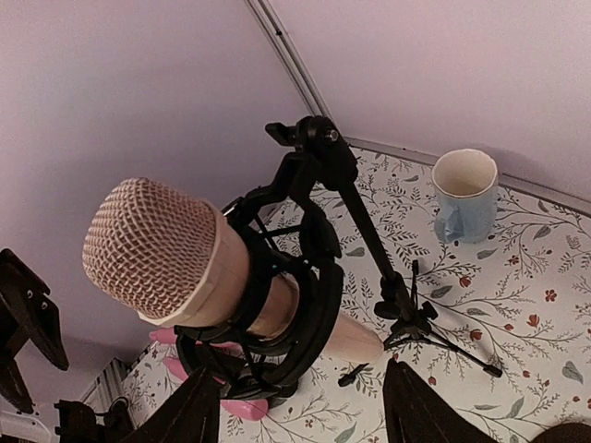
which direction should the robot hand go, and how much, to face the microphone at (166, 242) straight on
Left 1.6 in, then up 1.7 in
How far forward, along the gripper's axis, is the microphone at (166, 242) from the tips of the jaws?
0.6 in
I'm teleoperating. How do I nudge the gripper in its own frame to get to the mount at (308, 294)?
Right 0.2 in, then up 0.2 in, then forward 1.6 in
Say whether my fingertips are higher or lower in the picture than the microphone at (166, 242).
Lower
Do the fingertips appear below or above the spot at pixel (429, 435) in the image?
Above
